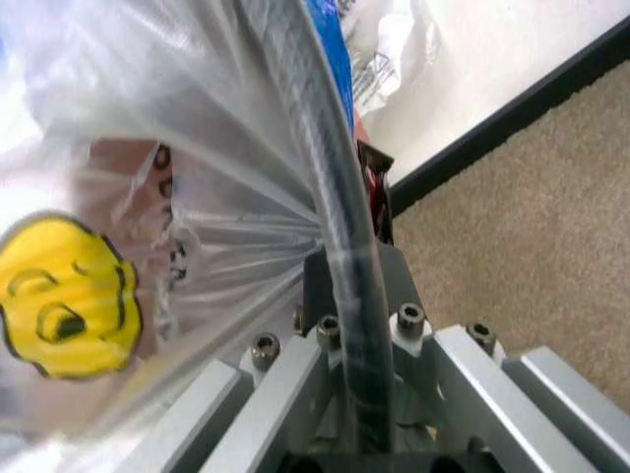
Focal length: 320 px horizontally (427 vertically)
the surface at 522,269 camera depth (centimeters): 43
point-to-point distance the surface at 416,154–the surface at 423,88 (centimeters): 9
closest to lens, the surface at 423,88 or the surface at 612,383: surface at 612,383
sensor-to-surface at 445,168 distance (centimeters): 53
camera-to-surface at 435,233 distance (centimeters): 53
